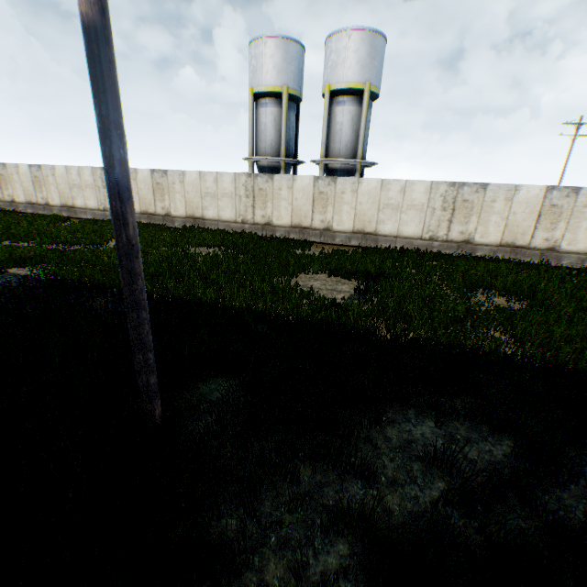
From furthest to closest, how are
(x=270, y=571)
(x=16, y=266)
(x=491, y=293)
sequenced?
(x=16, y=266) → (x=491, y=293) → (x=270, y=571)

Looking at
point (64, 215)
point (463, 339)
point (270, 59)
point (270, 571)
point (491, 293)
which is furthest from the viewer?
point (64, 215)

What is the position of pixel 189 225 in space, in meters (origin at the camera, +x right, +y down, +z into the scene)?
(-6.82, -4.48, 19.23)

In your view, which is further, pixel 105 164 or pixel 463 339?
pixel 463 339

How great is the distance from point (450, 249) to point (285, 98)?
51.3 ft

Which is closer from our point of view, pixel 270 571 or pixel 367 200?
pixel 270 571

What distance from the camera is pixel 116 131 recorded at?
101 inches

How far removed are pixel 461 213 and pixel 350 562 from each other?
16.1 meters

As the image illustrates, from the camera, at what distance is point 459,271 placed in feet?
35.9

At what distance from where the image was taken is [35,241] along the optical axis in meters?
13.8

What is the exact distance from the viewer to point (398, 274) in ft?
36.3

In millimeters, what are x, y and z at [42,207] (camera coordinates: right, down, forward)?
(-19658, -6720, 23000)

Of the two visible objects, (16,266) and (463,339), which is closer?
(463,339)

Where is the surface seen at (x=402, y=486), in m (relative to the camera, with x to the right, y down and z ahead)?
(1.25, 2.21, 3.37)

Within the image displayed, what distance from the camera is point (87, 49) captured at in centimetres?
234

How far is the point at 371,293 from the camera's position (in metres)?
9.13

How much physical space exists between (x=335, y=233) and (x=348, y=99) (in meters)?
10.3

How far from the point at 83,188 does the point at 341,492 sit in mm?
25882

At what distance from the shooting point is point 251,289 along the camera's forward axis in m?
8.95

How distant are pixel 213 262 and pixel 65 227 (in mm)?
11775

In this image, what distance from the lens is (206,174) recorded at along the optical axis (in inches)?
717

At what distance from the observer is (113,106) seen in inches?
98.4

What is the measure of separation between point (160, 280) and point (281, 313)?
453cm
